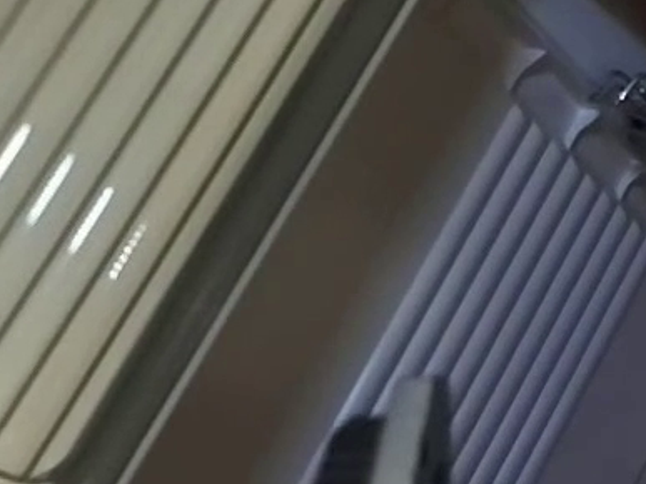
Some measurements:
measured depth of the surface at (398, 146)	39 cm
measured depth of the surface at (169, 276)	30 cm
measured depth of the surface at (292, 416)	39 cm
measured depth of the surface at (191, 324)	30 cm
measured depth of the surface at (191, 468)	36 cm
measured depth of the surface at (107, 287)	29 cm
